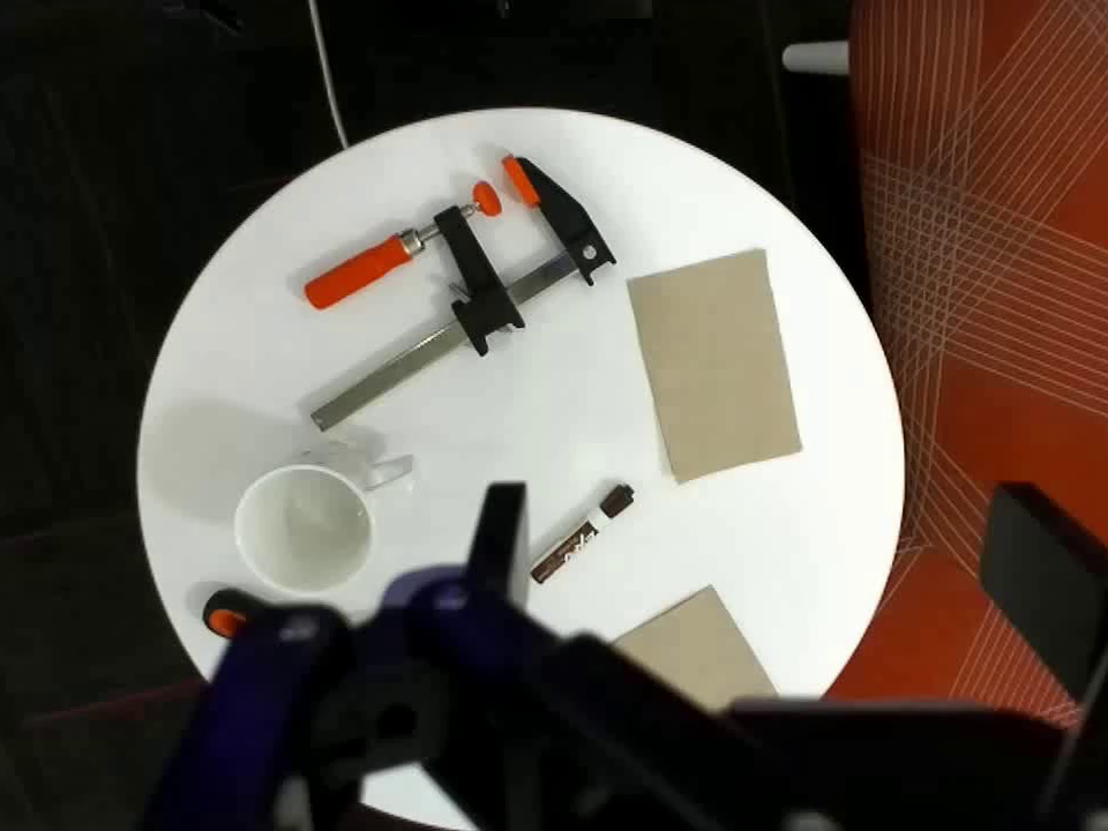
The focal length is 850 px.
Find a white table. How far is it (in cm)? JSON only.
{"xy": [566, 398], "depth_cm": 65.8}
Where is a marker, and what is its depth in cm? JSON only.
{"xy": [581, 533], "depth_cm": 67.5}
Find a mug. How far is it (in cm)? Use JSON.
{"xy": [306, 531], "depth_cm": 62.5}
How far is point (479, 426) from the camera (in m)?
0.656
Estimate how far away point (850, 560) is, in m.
0.721
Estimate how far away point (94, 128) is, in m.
1.259
